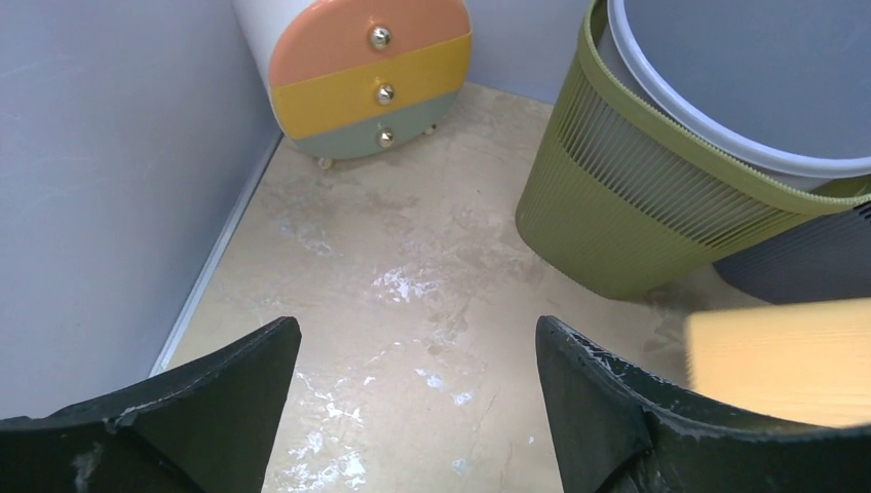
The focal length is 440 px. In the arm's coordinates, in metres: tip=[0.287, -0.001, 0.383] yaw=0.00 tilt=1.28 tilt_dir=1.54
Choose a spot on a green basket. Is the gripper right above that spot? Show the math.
Green basket: pixel (642, 205)
Spot straight below the gripper: (401, 415)
Error right in the picture ≈ 0.198 m
Error up in the picture ≈ 0.155 m
Picture right, in the arm's axes = (cos(yaw), sin(yaw)) = (cos(0.00), sin(0.00)) = (1.000, 0.000)
Picture up, in the arm's axes = (-sin(yaw), cos(yaw)) = (0.000, 1.000)
Move = error right × picture right + error up × picture up = 0.198 × (1.000, 0.000) + 0.155 × (0.000, 1.000) = (0.198, 0.155) m
New position = tip + move = (0.287, -0.001) + (0.198, 0.155) = (0.485, 0.154) m
Distance to move = √(0.198² + 0.155²) = 0.251 m
Lined up (within 0.02 m)? 0.251 ≥ 0.02, so no
